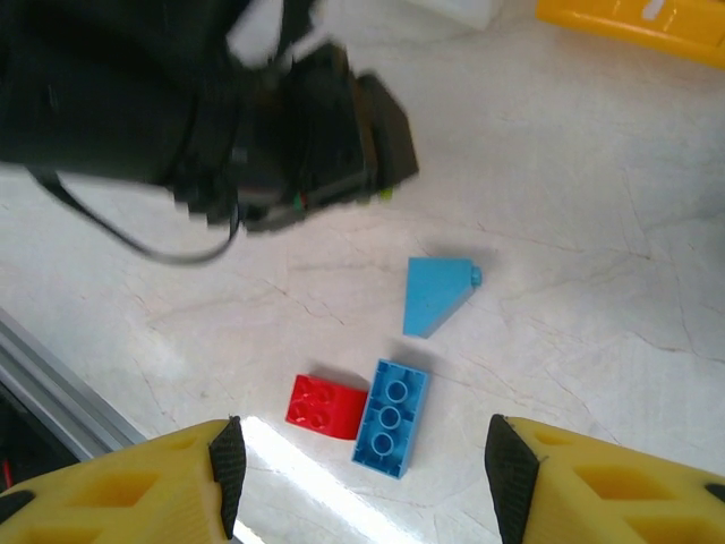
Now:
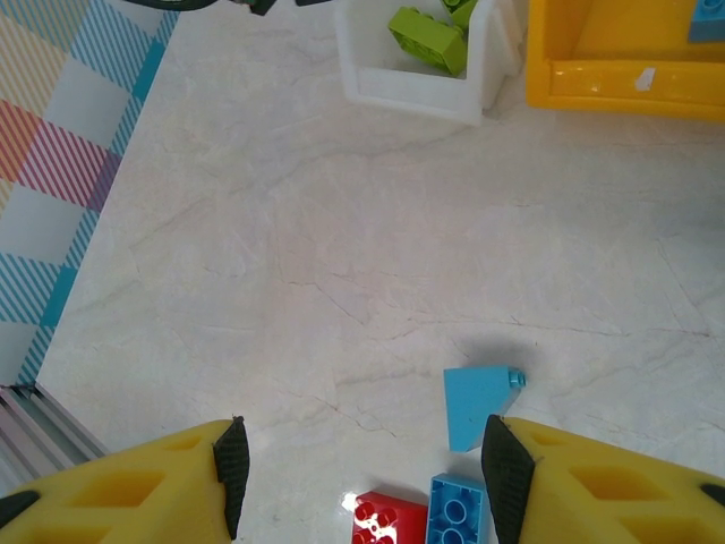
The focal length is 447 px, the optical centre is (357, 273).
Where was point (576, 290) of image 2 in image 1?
[542, 205]
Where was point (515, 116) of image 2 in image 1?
[516, 31]
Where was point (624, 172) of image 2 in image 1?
[607, 103]
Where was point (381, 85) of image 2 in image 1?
out of view
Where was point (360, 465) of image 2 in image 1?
[303, 349]
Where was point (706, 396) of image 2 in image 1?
[636, 309]
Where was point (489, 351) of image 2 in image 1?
[451, 252]
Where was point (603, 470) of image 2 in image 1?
on the gripper
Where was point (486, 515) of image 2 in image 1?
[425, 397]
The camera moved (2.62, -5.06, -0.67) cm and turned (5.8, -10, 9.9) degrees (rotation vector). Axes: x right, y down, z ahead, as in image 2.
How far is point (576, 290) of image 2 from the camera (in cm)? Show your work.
In image 1: (542, 205)
Lens distortion: small
Corrected for the turn = (542, 205) rotated by (-5.8, 10, -9.9) degrees = (625, 206)
Shift in y = 206 − 290 = -84 px
Pixels from centre = 206 − 273 = -67 px
Depth = (focal length × move down − pixels from centre × move ahead) ÷ shift = (447 × (-5.06) − (-67) × (-0.67)) ÷ (-84) = (-2261.82 − 44.89) ÷ (-84) = -2306.71 ÷ (-84) = 27.5 cm
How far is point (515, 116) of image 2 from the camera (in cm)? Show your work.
In image 1: (516, 31)
Lens distortion: small
Corrected for the turn = (516, 31) rotated by (-5.8, 10, -9.9) degrees = (556, 42)
Shift in y = 42 − 116 = -74 px
Pixels from centre = 42 − 273 = -231 px
Depth = (focal length × move down − pixels from centre × move ahead) ÷ shift = (447 × (-5.06) − (-231) × (-0.67)) ÷ (-74) = (-2261.82 − 154.77) ÷ (-74) = -2416.59 ÷ (-74) = 32.7 cm
